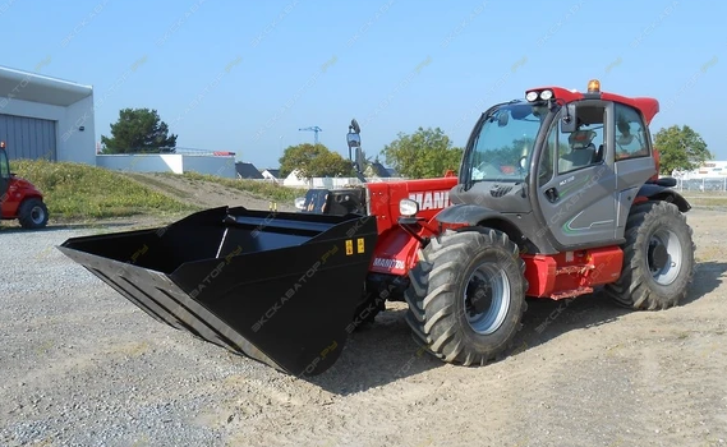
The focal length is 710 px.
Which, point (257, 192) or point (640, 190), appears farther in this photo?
point (257, 192)

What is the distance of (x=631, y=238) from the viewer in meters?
7.29

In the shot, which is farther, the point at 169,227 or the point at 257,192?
the point at 257,192

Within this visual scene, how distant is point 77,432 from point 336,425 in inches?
63.7

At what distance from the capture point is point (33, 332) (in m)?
6.75

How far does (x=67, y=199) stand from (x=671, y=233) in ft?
76.1

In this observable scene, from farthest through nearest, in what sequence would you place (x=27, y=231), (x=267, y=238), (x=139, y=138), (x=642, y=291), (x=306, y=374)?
(x=139, y=138), (x=27, y=231), (x=642, y=291), (x=267, y=238), (x=306, y=374)

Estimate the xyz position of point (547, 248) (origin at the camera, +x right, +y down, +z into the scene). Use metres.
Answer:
(1.65, 0.22, 6.38)

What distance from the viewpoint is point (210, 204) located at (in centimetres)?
3159

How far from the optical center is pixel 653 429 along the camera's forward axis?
4.27 m

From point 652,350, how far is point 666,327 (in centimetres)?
91

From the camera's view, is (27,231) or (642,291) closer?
(642,291)

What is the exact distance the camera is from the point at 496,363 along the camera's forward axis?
19.0 feet

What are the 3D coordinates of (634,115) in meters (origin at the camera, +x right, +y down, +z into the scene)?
(2.84, -1.13, 7.46)

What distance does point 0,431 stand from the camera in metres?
4.41

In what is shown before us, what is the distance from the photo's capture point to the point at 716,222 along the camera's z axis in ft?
61.5

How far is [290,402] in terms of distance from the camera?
4.95 meters

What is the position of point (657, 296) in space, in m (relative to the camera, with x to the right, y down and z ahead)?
(3.07, 0.77, 7.41)

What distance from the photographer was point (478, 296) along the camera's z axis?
576cm

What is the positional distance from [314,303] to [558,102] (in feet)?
10.4

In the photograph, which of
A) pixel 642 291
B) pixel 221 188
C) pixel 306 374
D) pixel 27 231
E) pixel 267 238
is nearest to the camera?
pixel 306 374

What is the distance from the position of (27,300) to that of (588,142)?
6.48 meters

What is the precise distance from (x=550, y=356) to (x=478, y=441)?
186cm
